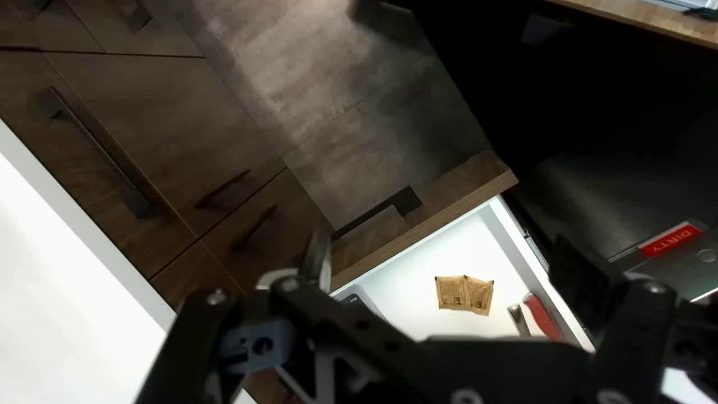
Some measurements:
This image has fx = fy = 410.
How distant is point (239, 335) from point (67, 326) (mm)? 634 mm
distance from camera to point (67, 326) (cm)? 58.9 cm
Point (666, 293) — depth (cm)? 11.2 cm
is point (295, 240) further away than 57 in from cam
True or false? false
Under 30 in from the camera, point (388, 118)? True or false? false
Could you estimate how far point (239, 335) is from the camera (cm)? 10.8 cm
